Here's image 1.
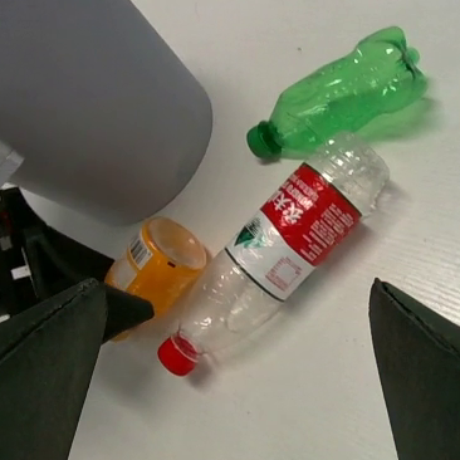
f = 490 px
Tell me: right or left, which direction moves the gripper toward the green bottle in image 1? right
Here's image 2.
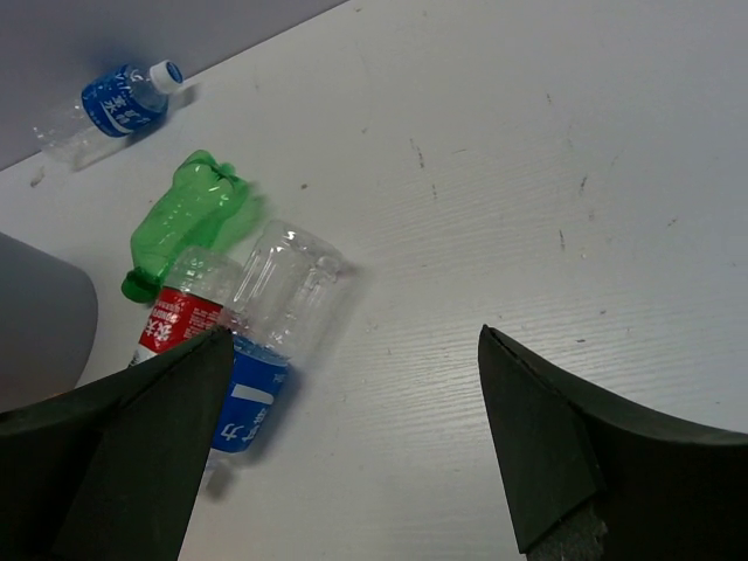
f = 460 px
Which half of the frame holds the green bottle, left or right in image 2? left
